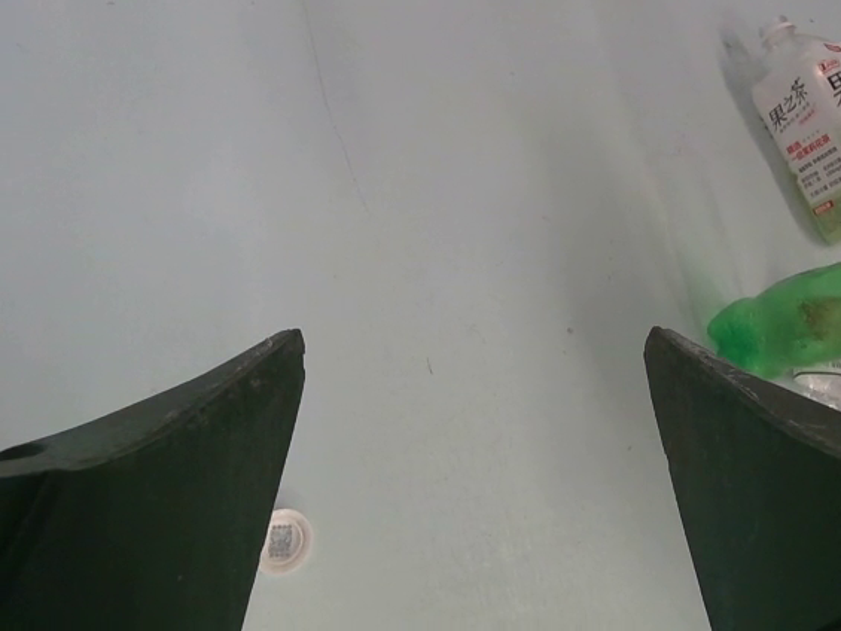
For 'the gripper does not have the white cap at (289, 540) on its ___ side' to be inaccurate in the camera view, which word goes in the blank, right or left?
left
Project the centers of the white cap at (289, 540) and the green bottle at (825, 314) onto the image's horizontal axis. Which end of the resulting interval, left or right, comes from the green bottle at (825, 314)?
right
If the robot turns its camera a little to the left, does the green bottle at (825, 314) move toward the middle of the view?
no
